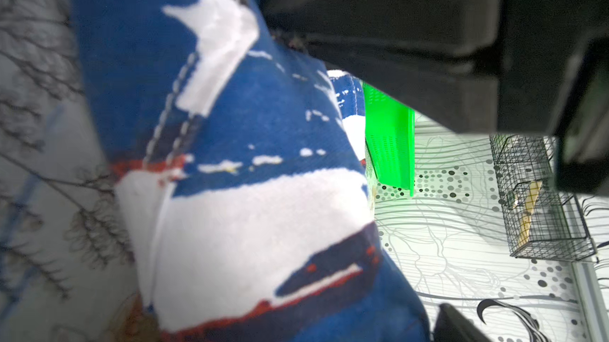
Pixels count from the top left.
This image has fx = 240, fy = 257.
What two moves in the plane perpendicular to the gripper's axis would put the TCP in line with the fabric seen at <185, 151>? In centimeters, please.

left: 3.2, then up: 7.0

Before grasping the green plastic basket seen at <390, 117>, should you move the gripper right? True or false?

True

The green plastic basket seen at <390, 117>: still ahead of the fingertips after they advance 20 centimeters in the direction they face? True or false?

True

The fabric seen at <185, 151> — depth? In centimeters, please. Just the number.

5.3

